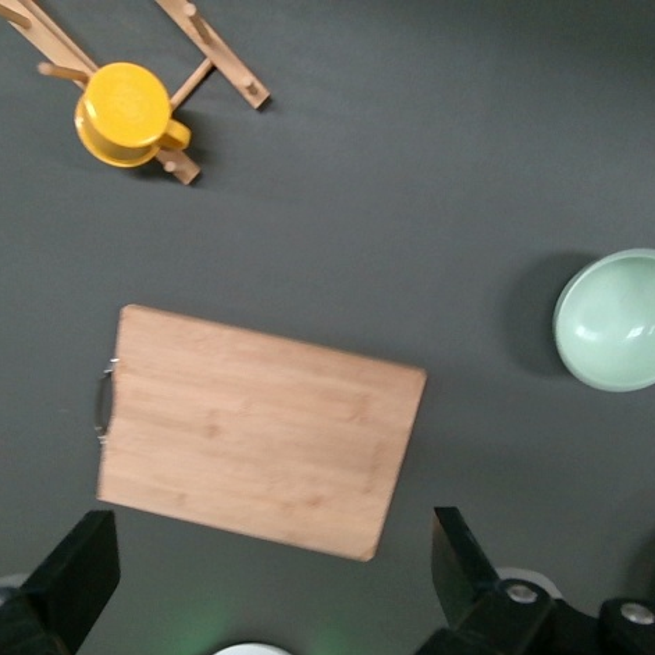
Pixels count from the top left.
Input: What forward advance puts the fingertips level with the wooden cutting board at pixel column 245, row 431?
Output: Still 436 mm.
Input: Is the wooden cutting board sitting left or right of the fingertips?
Output: Left, as far as I can tell.
